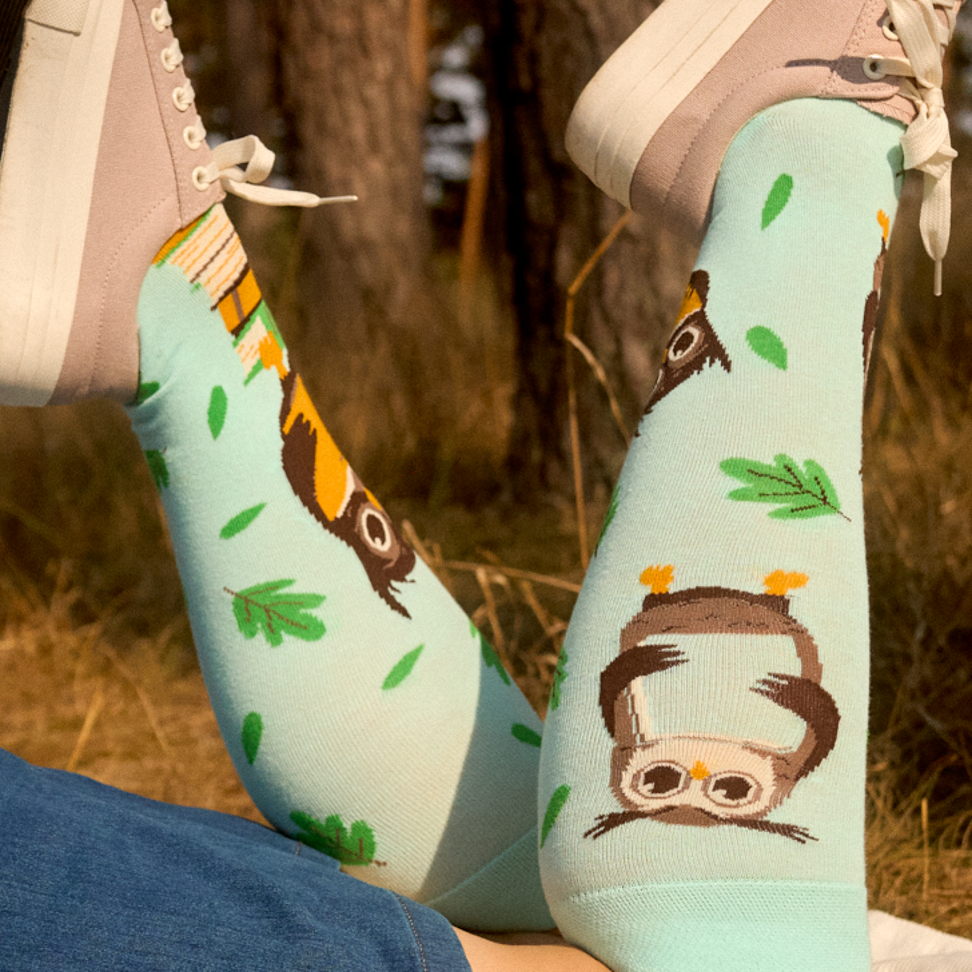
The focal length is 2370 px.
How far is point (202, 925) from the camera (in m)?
0.82
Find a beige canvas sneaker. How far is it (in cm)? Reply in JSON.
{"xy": [75, 124], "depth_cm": 101.0}
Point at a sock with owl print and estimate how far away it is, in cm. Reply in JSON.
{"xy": [733, 601], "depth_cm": 90.2}
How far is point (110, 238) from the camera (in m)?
1.01
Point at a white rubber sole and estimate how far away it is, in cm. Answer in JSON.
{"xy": [56, 115], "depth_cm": 100.8}
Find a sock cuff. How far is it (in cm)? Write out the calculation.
Position in the image: (731, 940)
Edge pixels: (558, 921), (869, 955)
Apparent span = √((869 − 558)² + (955 − 921)²) = 313 px
Physical span ≈ 11.3 cm
Depth = focal length × physical span / apparent span = 2370 × 11.3 / 313 = 85.6 cm
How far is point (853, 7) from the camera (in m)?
1.07
